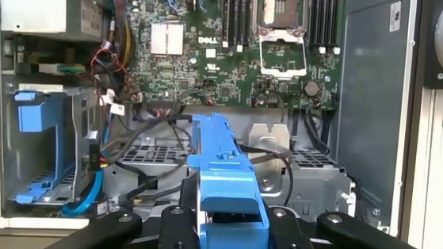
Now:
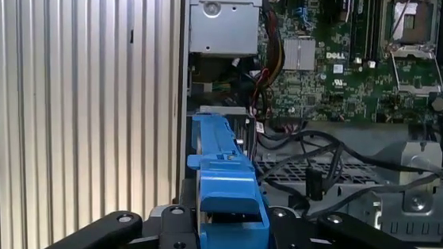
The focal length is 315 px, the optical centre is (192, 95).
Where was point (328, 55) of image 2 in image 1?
[200, 39]
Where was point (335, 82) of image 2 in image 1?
[208, 66]
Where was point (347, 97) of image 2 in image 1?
[221, 82]
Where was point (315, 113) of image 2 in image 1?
[189, 97]
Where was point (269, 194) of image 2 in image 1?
[120, 174]
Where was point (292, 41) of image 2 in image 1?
[160, 26]
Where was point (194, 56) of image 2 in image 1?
[24, 37]
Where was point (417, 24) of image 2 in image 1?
[288, 9]
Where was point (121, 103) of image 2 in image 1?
hidden
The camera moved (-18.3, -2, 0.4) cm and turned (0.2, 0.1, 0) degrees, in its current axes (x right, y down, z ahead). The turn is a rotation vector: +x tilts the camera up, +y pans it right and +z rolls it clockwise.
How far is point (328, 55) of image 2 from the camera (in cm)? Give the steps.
In image 1: (200, 39)
Lens distortion: small
With the camera's turn undone = (200, 39) rotated by (-0.2, -0.1, 0) degrees = (199, 40)
Shift in x = 199 - 328 = -129 px
Pixels from centre = 199 - 192 = 7 px
Depth = (focal length · move right - pixels from centre · move ahead) / shift = (315 · (-18.3) - 7 · 0.4) / (-129) = (-5764.5 - 2.8) / (-129) = -5767.3 / (-129) = 44.7 cm
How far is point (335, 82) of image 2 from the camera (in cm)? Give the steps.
In image 1: (208, 66)
Lens distortion: small
With the camera's turn undone = (208, 66) rotated by (-0.2, -0.1, 0) degrees = (207, 67)
Shift in x = 207 - 335 = -128 px
Pixels from centre = 207 - 192 = 15 px
Depth = (focal length · move right - pixels from centre · move ahead) / shift = (315 · (-18.3) - 15 · 0.4) / (-128) = (-5764.5 - 6) / (-128) = -5770.5 / (-128) = 45.1 cm
